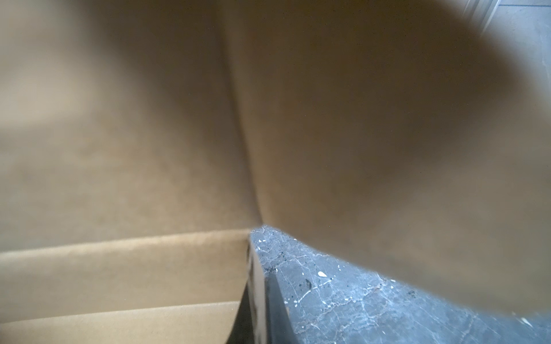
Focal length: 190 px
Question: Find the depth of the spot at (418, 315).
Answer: About 18.8cm.

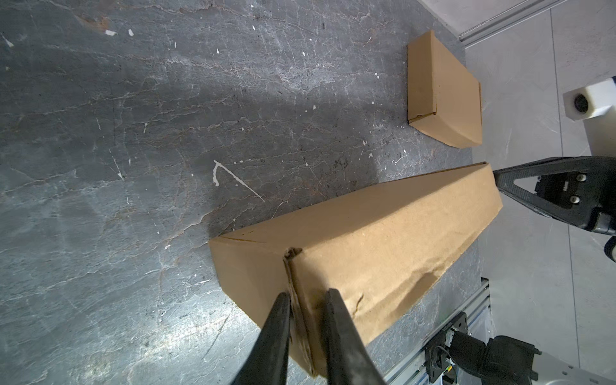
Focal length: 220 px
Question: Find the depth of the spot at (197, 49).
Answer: About 21.9cm.

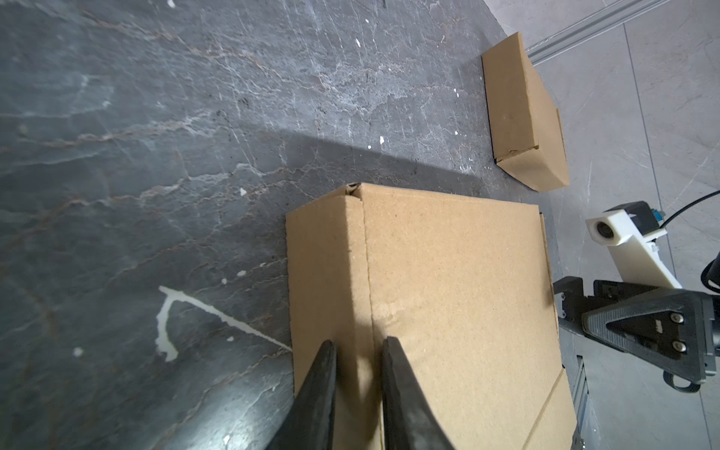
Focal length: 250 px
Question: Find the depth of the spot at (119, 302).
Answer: About 8.5cm.

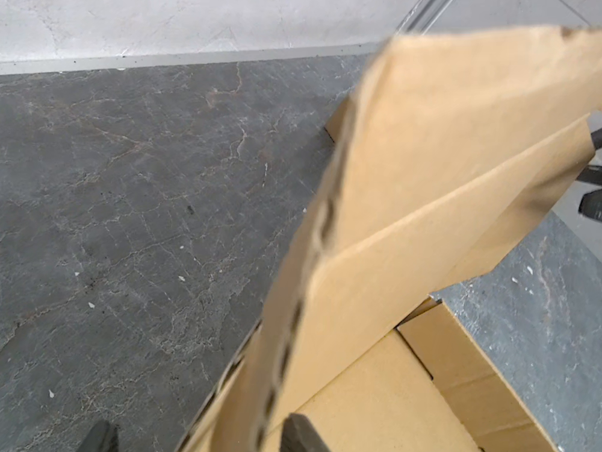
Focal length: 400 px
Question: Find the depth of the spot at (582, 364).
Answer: About 54.9cm.

